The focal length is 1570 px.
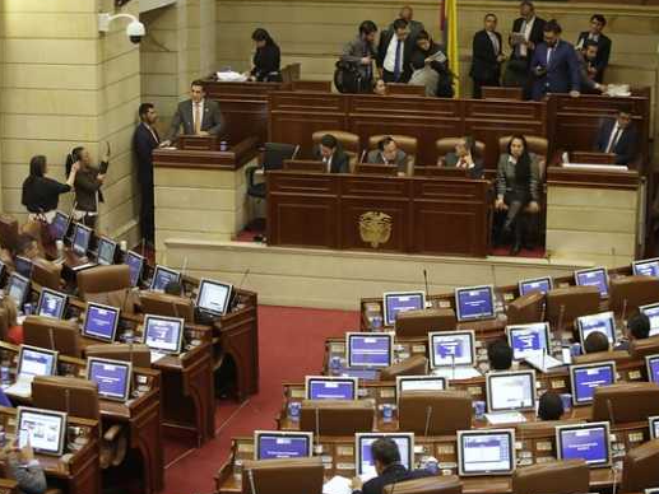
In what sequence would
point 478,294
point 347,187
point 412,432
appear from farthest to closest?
point 347,187, point 478,294, point 412,432

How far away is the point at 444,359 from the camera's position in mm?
12390

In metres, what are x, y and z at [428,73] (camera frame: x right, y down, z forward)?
(1.15, -2.02, 18.18)

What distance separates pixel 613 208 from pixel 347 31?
7.24 metres

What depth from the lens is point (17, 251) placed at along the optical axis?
14527 mm

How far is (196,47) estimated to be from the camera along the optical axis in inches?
818

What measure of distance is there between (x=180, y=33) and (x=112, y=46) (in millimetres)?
2892

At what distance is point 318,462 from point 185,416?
3.60 metres

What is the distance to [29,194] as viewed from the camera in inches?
644

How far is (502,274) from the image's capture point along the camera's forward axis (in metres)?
16.0

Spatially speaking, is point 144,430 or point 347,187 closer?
point 144,430

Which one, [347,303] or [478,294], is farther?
[347,303]

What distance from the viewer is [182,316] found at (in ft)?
42.8

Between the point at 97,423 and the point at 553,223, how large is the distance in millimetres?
6747

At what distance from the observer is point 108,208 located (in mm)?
17656

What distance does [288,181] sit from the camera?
16.3 metres

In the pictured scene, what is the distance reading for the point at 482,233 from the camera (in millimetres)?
15903

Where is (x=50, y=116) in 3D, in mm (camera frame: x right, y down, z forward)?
(-3094, -1448, 17318)

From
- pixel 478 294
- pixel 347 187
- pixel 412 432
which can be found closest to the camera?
pixel 412 432

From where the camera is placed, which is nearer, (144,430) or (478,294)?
(144,430)

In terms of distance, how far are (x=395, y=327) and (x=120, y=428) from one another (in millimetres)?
2747

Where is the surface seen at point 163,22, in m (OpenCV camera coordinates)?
(-2.13, -2.89, 20.06)

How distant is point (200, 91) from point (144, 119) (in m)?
0.87
